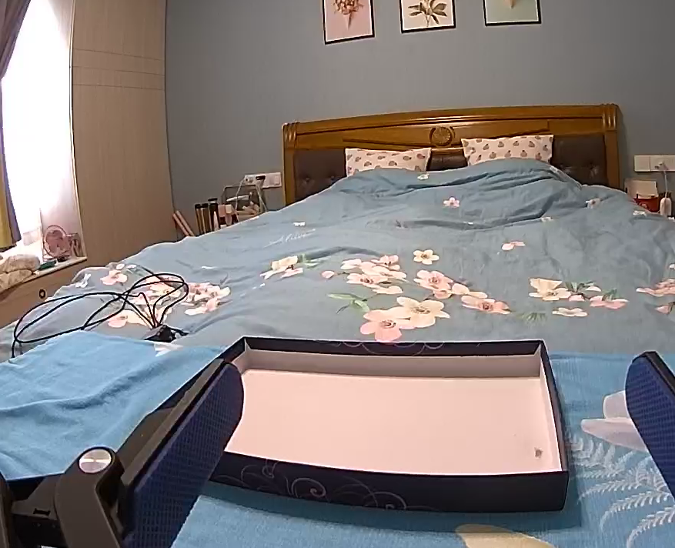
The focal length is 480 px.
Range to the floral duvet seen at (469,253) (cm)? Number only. 110.8
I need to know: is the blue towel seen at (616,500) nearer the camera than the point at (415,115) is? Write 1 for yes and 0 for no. 1
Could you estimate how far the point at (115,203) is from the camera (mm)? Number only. 2622
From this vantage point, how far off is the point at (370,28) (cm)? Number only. 233.6
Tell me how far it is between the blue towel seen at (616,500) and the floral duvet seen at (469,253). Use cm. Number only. 91.6
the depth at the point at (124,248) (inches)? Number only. 106.5
